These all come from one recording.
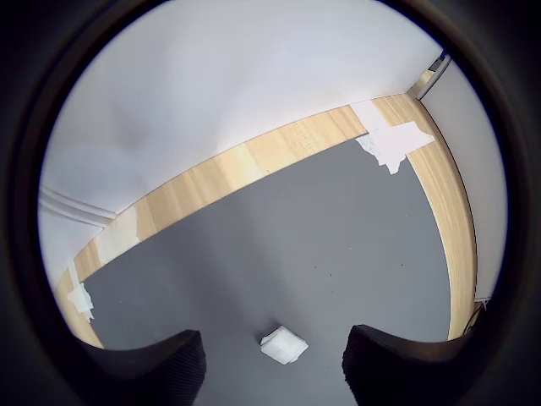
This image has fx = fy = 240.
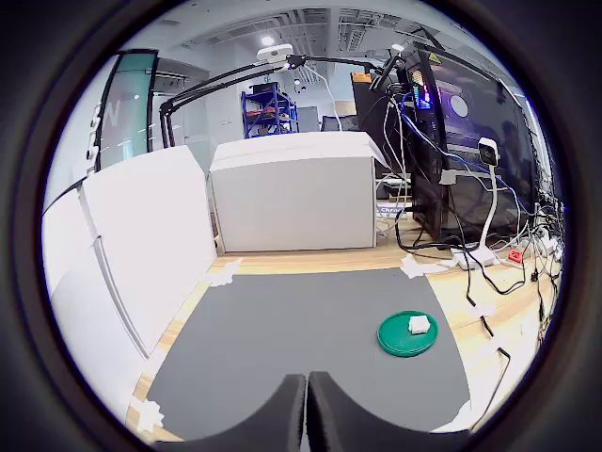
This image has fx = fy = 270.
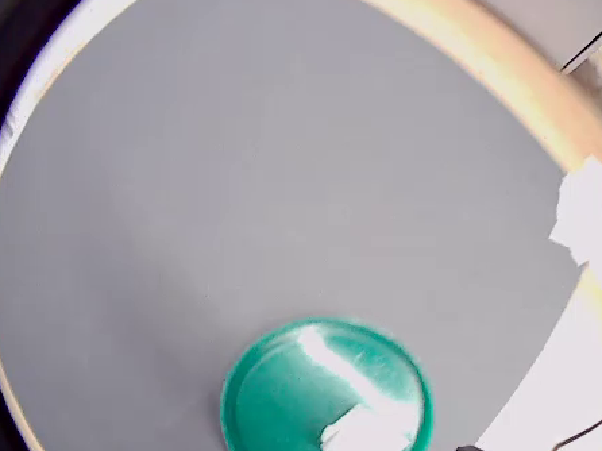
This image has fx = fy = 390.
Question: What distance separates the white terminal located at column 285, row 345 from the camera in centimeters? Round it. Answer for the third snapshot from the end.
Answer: It's about 14 cm away.

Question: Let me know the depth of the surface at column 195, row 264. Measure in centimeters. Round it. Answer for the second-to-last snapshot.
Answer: 48 cm.

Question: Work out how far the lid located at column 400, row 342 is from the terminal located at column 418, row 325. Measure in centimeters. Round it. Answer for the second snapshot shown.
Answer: The distance is about 4 cm.

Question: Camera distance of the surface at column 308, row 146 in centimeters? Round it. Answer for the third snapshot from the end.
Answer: Close to 18 cm.

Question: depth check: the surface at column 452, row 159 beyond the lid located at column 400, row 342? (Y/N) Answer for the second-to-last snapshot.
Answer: Y.

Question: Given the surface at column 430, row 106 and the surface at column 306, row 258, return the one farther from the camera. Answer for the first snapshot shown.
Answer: It would be the surface at column 430, row 106.

